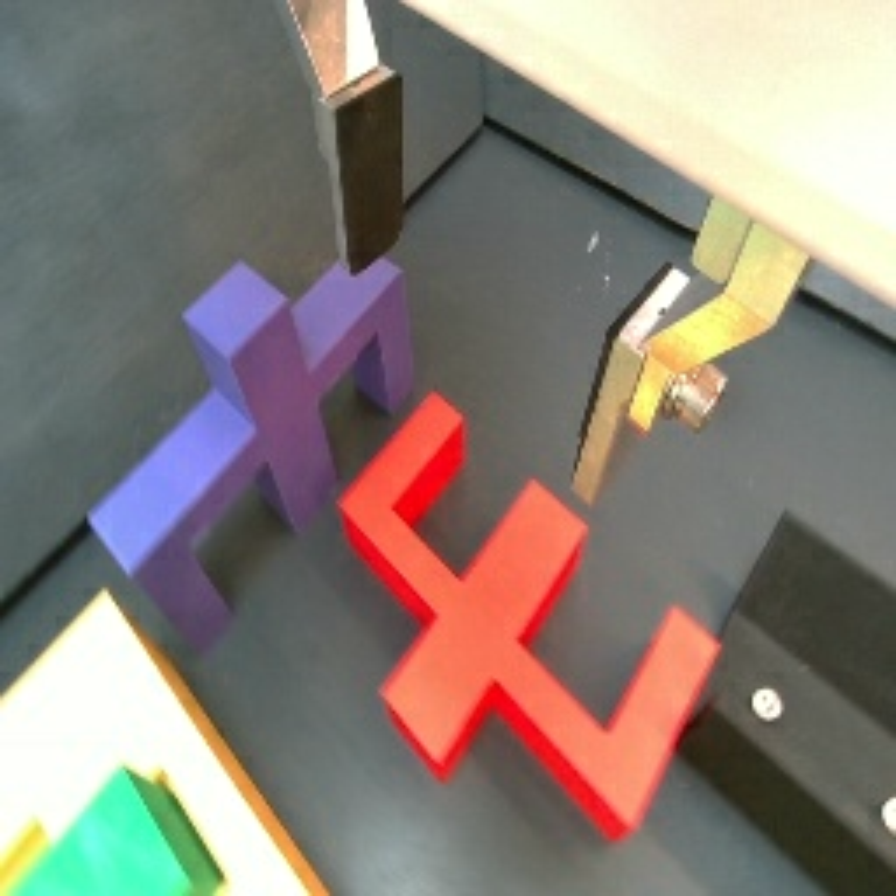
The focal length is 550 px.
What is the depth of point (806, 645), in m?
0.23
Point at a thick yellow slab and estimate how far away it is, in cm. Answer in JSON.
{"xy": [99, 698], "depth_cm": 19.7}
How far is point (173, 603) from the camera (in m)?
0.23
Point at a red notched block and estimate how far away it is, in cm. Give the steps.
Location: (470, 659)
Endpoints: (415, 744), (579, 558)
Apparent span = sqrt((579 - 415)**2 + (744 - 558)**2) = 248 px
Physical span ~ 10.5 cm
Distance from the camera = focal length * physical span / apparent span = 550 * 10.5 / 248 = 23.3 cm
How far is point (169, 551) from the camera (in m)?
0.22
